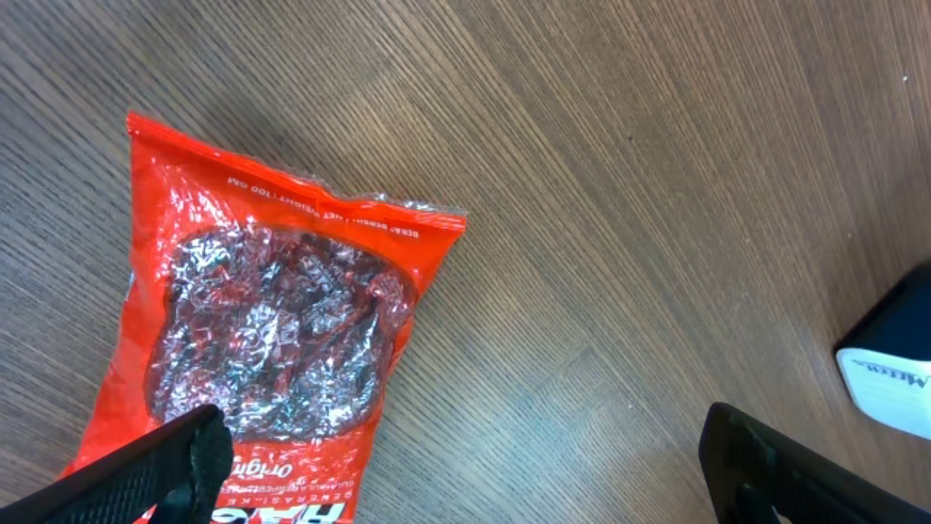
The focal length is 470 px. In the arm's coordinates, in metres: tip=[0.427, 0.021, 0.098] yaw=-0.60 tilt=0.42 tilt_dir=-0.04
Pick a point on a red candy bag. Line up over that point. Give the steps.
Red candy bag: pixel (282, 270)
Where the gripper would land: (382, 305)
Gap right in the picture ≈ -0.032 m
Gap up in the picture ≈ 0.015 m
Picture right, in the arm's axes = (cos(yaw), sin(yaw)) = (cos(-0.60), sin(-0.60)) = (0.825, -0.565)
Picture up, in the arm's axes = (-sin(yaw), cos(yaw)) = (0.565, 0.825)
Move = gap right × picture right + gap up × picture up = -0.032 × (0.825, -0.565) + 0.015 × (0.565, 0.825) = (-0.018, 0.030) m
Goal = tip + move = (0.427, 0.021) + (-0.018, 0.030) = (0.409, 0.051) m
Distance to move = √((-0.018)² + 0.030²) = 0.035 m
Lined up to begin with (within 0.02 m)? 0.035 ≥ 0.02, so no
